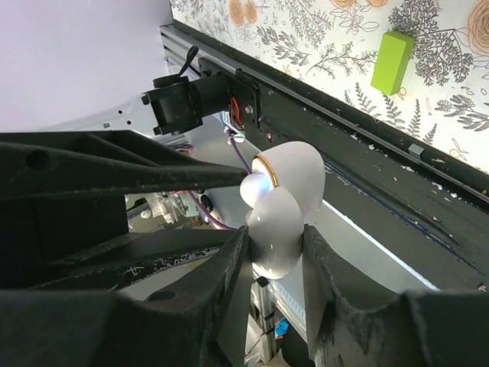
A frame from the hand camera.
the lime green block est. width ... 2.6cm.
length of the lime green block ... 5.1cm.
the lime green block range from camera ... 28.0cm.
